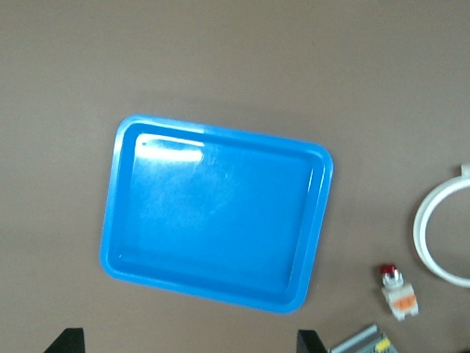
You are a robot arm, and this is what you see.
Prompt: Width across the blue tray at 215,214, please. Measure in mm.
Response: 332

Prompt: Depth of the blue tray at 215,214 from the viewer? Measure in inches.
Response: 22.8

